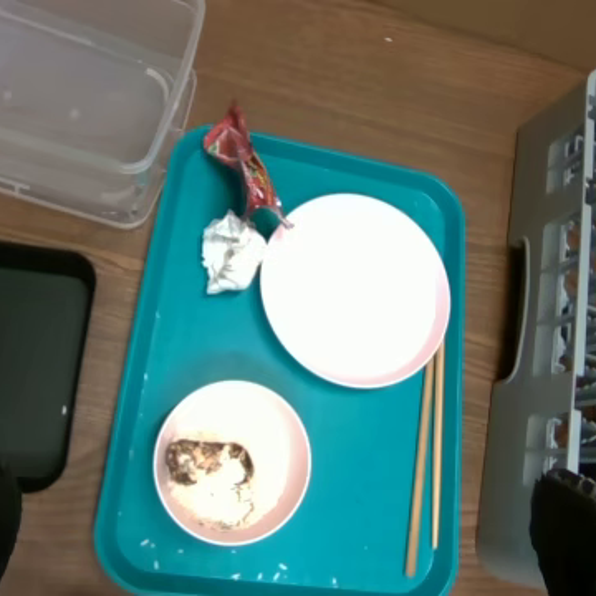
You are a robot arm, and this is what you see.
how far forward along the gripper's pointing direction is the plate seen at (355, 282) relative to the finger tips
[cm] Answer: Looking down the gripper's axis, the fingertips are behind the plate seen at (355, 282) by 40.3 cm.
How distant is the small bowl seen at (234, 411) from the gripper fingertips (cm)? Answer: The distance from the fingertips to the small bowl seen at (234, 411) is 36.0 cm.
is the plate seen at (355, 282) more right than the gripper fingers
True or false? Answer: True
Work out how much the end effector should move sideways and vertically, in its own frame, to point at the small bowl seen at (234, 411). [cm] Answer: The sideways and vertical offset from the gripper's axis to the small bowl seen at (234, 411) is 3.7 cm left and 20.9 cm down.
